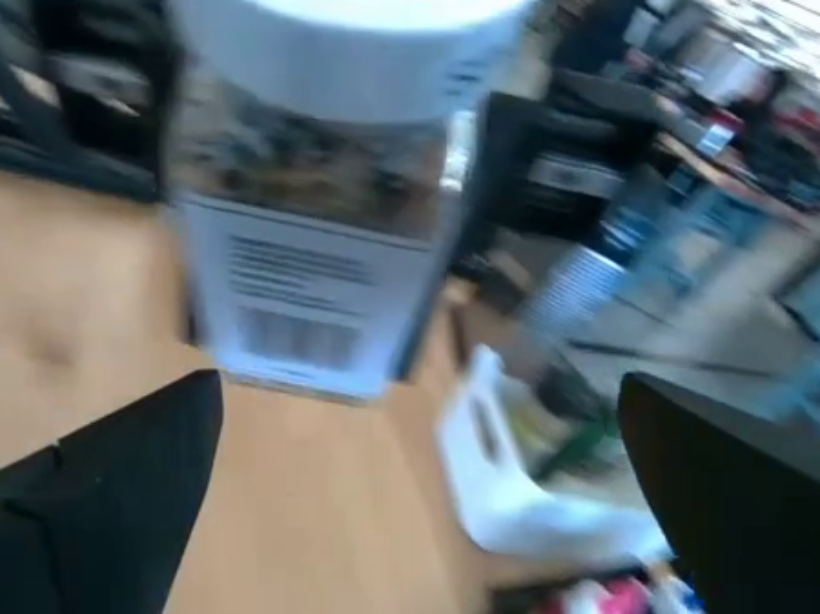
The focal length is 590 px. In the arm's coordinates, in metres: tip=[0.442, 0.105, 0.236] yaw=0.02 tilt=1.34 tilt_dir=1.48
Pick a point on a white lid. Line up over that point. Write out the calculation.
White lid: pixel (356, 46)
Going straight down, the gripper lands: below the picture
Offset right in the picture ~ -0.037 m
Offset up in the picture ~ -0.009 m (measured parallel to the ground, though from here the point appears above the landing spot)
Picture right, in the arm's axes = (cos(yaw), sin(yaw)) = (cos(0.02), sin(0.02)) = (1.000, 0.020)
Picture up, in the arm's axes = (-sin(yaw), cos(yaw)) = (-0.020, 1.000)
Move = offset right * picture right + offset up * picture up = -0.037 * (1.000, 0.020) + (-0.009) * (-0.020, 1.000) = (-0.037, -0.010) m
New position = tip + move = (0.442, 0.105) + (-0.037, -0.010) = (0.405, 0.095) m
Distance to move = sqrt((-0.037)**2 + (-0.010)**2) = 0.038 m
Already lined up (within 0.02 m)? 0.038 >= 0.02, so no
